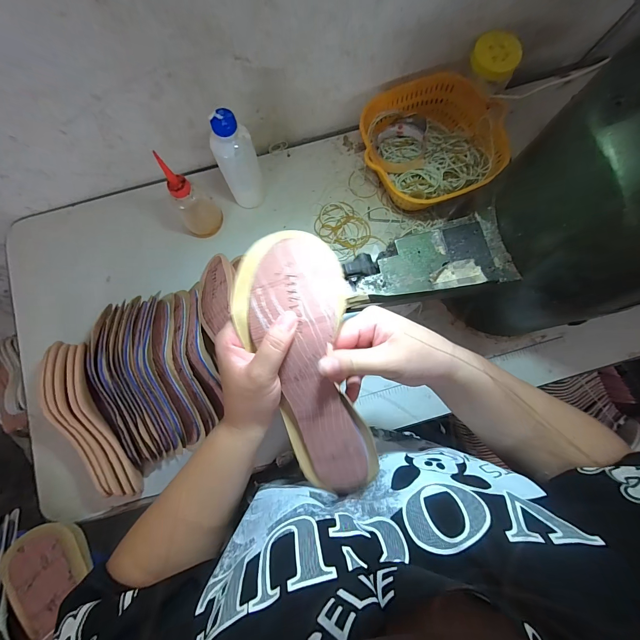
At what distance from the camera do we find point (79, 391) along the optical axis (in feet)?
1.479

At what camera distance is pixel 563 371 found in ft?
1.664

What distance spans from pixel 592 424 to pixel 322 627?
297 millimetres

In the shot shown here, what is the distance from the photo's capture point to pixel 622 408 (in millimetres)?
1092

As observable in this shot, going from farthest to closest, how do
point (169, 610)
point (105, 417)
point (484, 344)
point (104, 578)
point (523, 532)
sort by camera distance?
point (484, 344) > point (105, 417) > point (104, 578) > point (169, 610) > point (523, 532)

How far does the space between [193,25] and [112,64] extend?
4.17 inches

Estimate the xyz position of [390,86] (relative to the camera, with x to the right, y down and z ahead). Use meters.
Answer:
(0.112, -0.369, 0.497)

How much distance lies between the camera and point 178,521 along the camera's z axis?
289 mm

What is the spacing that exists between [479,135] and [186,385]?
608 mm

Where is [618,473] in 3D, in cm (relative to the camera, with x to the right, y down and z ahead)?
(24.8, 12.7, 26.1)

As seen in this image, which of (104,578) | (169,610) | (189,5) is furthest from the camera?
(189,5)

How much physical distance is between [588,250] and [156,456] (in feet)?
1.861

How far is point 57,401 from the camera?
438 mm

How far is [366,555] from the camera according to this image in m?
0.215

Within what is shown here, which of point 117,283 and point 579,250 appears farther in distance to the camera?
point 117,283

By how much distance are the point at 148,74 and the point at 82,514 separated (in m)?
0.636

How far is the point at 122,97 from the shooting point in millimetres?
408

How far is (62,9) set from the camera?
30.6cm

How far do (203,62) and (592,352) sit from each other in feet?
2.311

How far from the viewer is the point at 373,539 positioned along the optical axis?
0.232 metres

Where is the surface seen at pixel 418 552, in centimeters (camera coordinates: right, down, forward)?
(6.6, 15.5, 20.9)

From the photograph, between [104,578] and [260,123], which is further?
[260,123]
